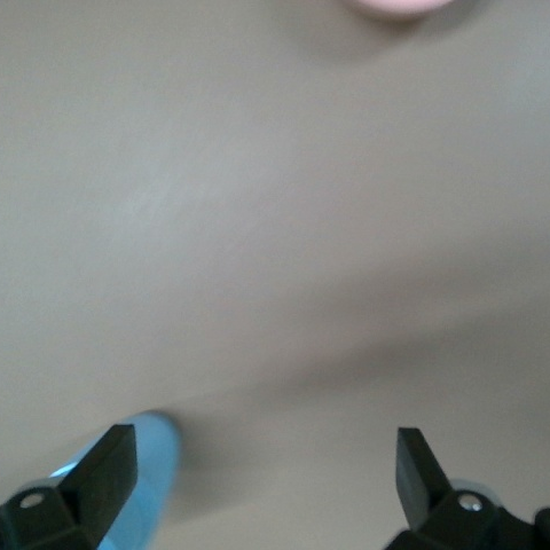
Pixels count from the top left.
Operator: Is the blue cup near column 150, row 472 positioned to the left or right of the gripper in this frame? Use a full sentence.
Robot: With the gripper as reference, the blue cup near column 150, row 472 sits to the left.
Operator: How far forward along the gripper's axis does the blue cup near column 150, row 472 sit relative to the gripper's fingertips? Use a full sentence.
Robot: Along the tool axis, the blue cup near column 150, row 472 sits beyond the tool tip by 0.15m.
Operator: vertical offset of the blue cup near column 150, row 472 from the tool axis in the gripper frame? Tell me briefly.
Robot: It's 0.10m down in the gripper's frame.
